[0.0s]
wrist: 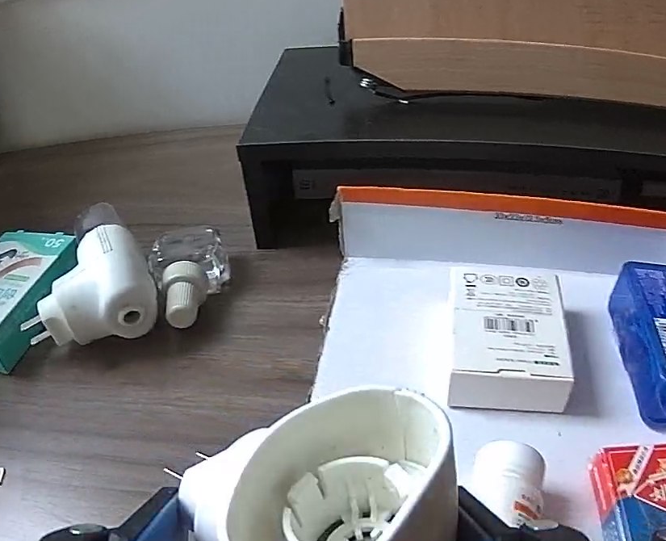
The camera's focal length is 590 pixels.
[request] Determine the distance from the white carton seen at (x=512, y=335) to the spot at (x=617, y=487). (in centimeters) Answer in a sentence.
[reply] From the white carton seen at (x=512, y=335) to the spot at (x=617, y=487) it is 8.9 centimeters.
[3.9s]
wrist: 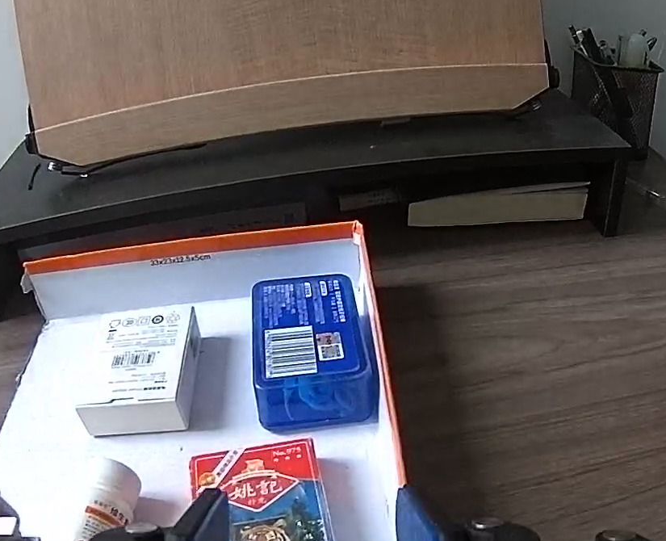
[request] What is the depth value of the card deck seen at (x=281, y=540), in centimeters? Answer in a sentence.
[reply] In this image, the depth of the card deck seen at (x=281, y=540) is roughly 22.9 centimeters.
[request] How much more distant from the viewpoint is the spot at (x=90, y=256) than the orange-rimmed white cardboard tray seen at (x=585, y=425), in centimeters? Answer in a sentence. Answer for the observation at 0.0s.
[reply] The extra depth of the spot at (x=90, y=256) over the orange-rimmed white cardboard tray seen at (x=585, y=425) is 5.9 centimeters.
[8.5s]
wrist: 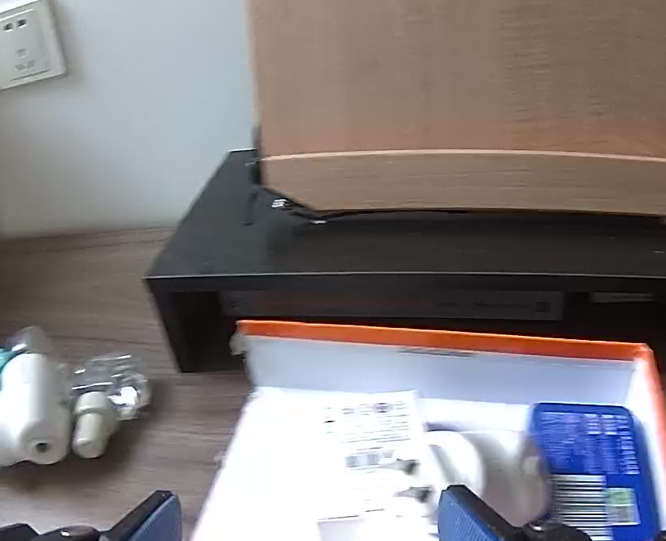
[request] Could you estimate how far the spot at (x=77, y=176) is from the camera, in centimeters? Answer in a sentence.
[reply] The camera is separated from the spot at (x=77, y=176) by 57.3 centimeters.
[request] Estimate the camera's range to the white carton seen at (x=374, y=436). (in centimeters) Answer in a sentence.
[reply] The depth of the white carton seen at (x=374, y=436) is 28.9 centimeters.
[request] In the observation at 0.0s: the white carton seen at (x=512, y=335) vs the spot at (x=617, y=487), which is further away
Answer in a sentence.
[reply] Comparing the white carton seen at (x=512, y=335) with the spot at (x=617, y=487), the object at greater depth is the white carton seen at (x=512, y=335).
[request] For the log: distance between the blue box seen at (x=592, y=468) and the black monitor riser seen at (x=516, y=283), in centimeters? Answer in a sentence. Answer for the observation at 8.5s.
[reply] Measured in 3D, the distance from the blue box seen at (x=592, y=468) to the black monitor riser seen at (x=516, y=283) is 11.0 centimeters.
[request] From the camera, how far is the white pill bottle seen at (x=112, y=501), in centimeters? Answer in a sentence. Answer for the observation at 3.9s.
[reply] The range from the camera to the white pill bottle seen at (x=112, y=501) is 24.0 centimeters.
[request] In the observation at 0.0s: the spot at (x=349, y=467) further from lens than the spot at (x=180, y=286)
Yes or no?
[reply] No
